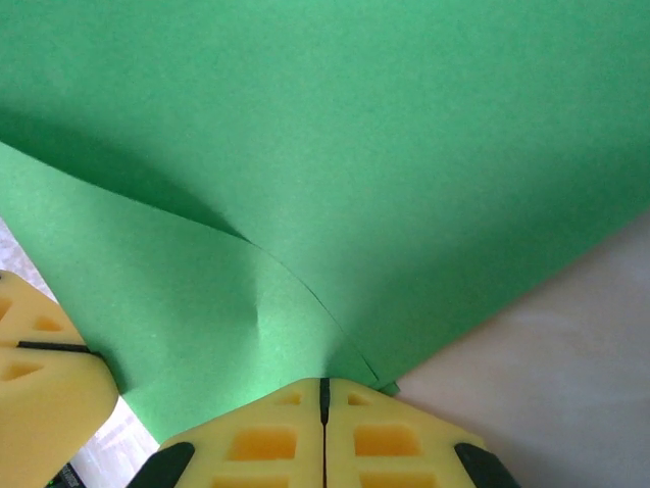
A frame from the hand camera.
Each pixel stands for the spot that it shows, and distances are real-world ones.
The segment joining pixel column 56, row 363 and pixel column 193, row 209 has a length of 4.2 cm.
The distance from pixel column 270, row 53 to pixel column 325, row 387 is 6.4 cm.
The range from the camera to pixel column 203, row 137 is 7.5 cm.
